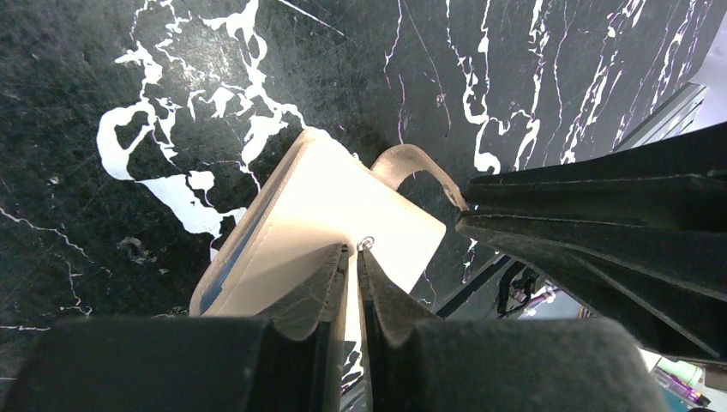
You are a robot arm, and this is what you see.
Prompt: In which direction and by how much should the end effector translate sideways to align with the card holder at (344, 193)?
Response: 0.2 cm left

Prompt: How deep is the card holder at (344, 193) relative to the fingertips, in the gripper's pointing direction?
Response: 0.8 cm

